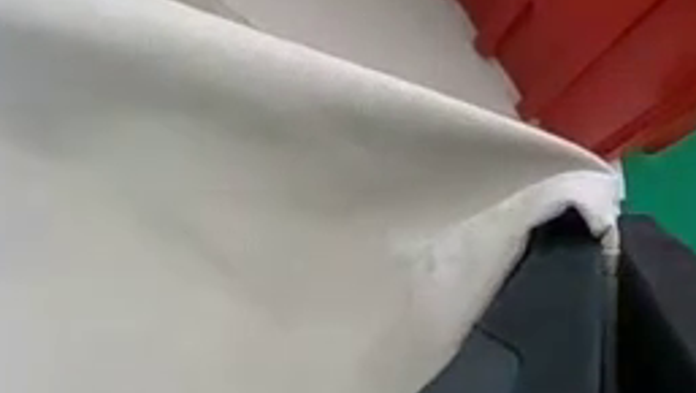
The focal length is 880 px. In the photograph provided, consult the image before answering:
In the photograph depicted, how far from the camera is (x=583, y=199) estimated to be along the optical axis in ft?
0.330

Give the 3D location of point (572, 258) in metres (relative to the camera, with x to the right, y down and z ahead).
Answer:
(0.022, 0.006, 0.086)

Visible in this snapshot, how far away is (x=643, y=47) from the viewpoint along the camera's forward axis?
0.858 ft

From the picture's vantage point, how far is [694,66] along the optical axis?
0.246m

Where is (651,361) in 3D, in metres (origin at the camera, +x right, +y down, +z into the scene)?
(0.029, 0.016, 0.081)

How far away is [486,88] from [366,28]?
5.5 cm

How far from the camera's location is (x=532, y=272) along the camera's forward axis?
8.4 cm

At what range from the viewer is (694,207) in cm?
37.3

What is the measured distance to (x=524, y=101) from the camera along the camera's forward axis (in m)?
0.356

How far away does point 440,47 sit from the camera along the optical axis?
0.361m

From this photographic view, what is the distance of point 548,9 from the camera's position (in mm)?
299

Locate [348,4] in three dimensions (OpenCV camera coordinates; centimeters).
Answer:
(0.1, -7.8, 35.8)

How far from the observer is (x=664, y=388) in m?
0.078
